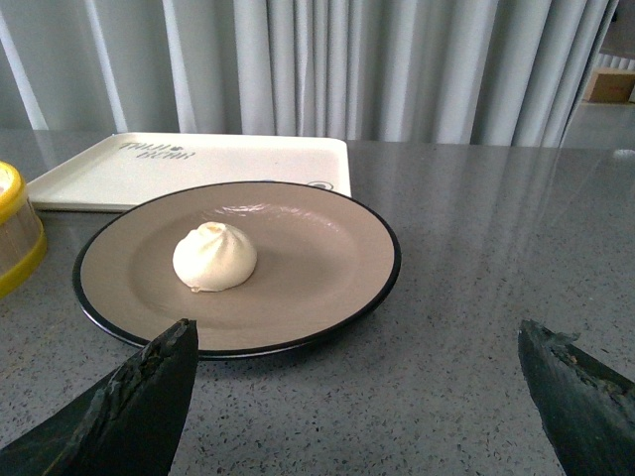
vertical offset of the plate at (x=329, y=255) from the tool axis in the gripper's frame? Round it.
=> It's 4 inches down in the gripper's frame.
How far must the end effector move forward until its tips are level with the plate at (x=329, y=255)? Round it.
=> Still 8 inches.
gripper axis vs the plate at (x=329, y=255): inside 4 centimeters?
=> No
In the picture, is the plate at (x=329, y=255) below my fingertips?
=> No.
